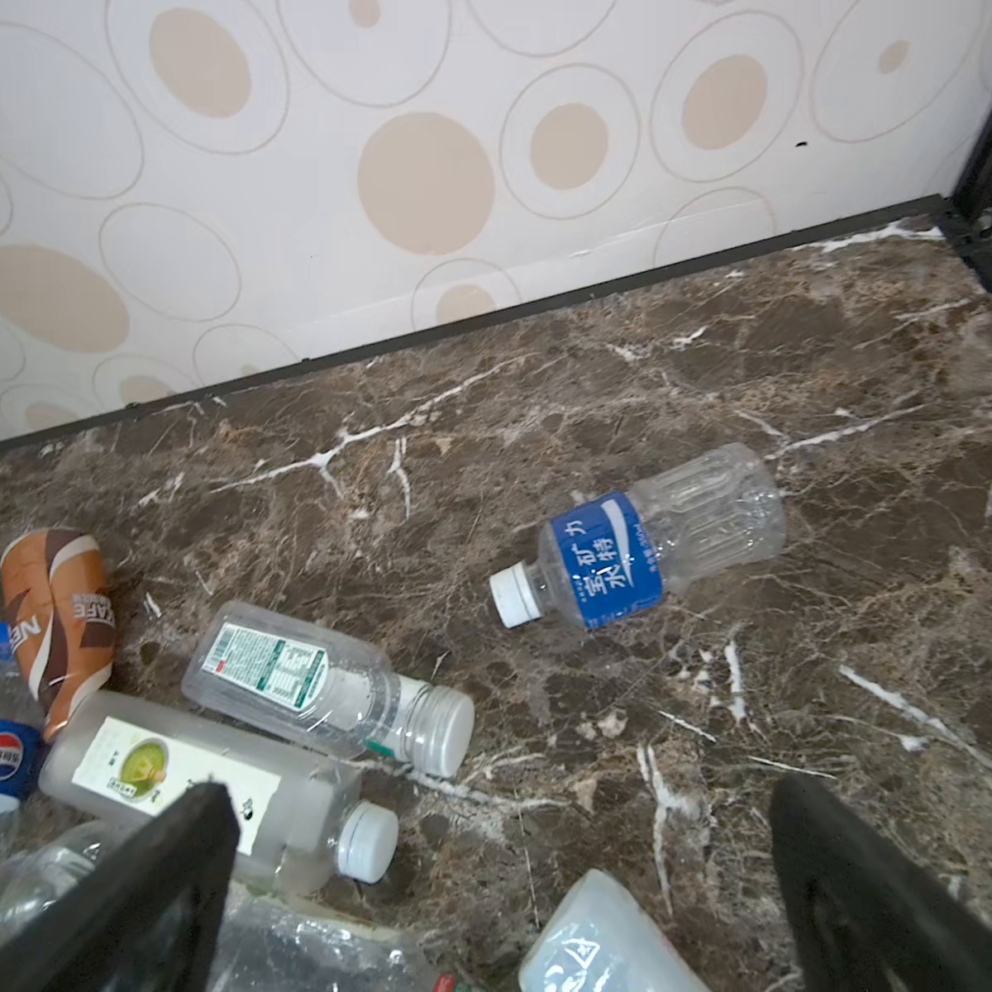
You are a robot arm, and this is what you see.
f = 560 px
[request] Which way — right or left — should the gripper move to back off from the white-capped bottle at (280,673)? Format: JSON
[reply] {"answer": "right"}
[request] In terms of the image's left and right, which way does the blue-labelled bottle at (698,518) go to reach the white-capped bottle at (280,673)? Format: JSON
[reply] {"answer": "left"}
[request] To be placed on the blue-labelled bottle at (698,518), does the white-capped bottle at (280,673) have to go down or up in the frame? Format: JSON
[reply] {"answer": "up"}
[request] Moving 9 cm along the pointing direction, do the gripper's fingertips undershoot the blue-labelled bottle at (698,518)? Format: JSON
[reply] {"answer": true}
